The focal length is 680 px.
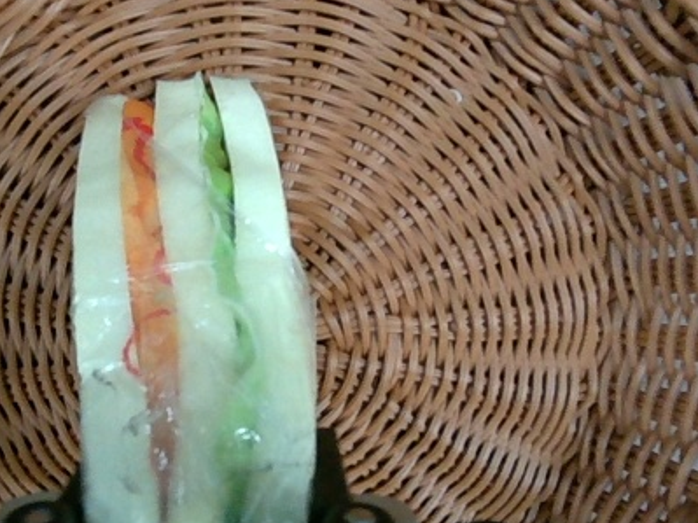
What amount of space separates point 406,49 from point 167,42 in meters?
0.070

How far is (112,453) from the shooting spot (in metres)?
0.127

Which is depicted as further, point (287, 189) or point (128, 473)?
point (287, 189)

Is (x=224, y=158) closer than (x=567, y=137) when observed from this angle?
Yes

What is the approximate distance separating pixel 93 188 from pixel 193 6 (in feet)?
0.240

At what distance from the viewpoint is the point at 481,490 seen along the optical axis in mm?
222

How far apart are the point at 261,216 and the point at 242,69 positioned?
0.212 ft

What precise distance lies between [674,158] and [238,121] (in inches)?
4.54

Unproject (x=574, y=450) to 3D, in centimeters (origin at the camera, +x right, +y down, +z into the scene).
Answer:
(7.1, 6.0, 22.8)

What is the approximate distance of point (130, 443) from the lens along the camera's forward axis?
12.8 centimetres

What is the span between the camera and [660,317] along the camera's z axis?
208 mm

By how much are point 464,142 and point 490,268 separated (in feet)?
0.126

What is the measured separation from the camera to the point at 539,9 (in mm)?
184

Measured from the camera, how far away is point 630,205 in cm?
20.7

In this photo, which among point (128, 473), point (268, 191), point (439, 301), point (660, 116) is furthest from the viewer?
point (439, 301)

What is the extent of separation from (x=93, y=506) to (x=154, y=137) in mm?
83

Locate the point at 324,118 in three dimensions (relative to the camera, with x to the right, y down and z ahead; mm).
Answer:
(-8, -42, 198)

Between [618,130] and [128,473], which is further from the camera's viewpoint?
[618,130]

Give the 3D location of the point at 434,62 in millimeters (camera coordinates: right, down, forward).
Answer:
(24, -58, 199)

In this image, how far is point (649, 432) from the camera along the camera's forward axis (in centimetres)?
21.1

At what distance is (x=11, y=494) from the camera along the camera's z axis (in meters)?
0.206

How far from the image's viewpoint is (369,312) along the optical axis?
8.25 inches

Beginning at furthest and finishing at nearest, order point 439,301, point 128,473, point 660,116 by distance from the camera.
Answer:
point 439,301 > point 660,116 > point 128,473
